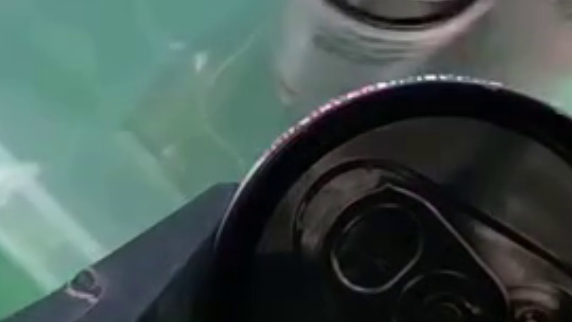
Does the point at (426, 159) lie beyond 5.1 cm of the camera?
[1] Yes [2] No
1
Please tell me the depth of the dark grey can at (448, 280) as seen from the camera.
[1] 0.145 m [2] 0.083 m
2
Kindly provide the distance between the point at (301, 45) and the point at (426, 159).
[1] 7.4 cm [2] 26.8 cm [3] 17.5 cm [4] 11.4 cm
4
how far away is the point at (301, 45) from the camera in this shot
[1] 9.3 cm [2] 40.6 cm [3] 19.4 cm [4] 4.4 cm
3
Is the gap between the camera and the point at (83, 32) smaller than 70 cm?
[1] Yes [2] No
1
